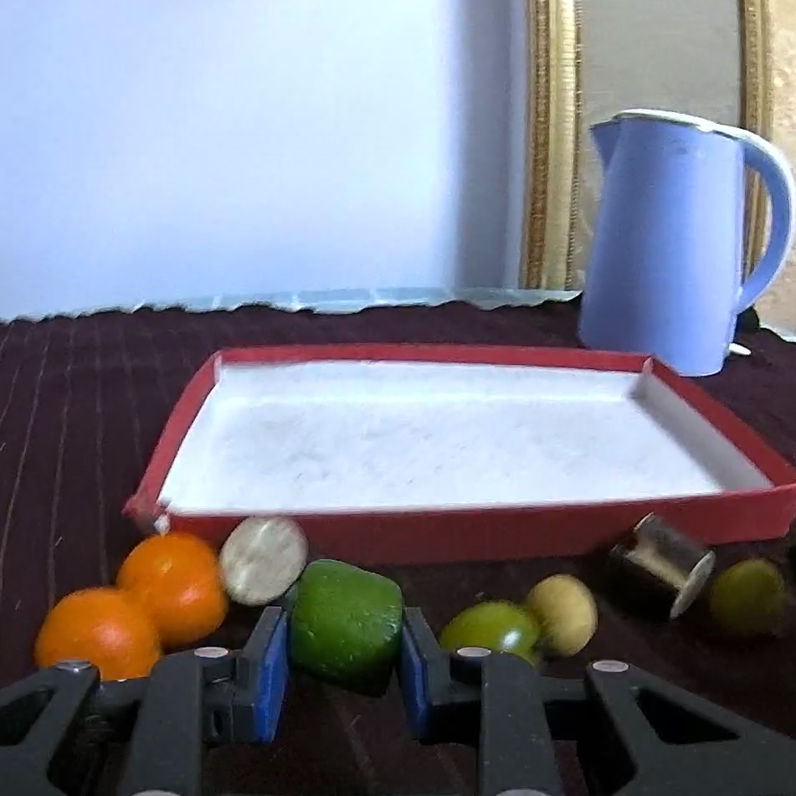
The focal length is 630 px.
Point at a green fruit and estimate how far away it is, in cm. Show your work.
Position in the image: (349, 612)
Edges: (327, 680), (364, 570)
Size in pixels = √((364 - 327)² + (680 - 570)²) = 116 px
Physical size ≈ 2.8 cm
Depth = focal length × physical size / size in pixels = 630 × 2.8 / 116 = 15.2 cm
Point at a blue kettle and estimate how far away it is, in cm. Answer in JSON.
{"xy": [665, 291], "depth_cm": 48.0}
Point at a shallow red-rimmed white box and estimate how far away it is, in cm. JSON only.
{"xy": [400, 454], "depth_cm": 35.8}
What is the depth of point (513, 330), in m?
0.578
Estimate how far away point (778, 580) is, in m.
0.207
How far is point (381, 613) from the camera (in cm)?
14.1
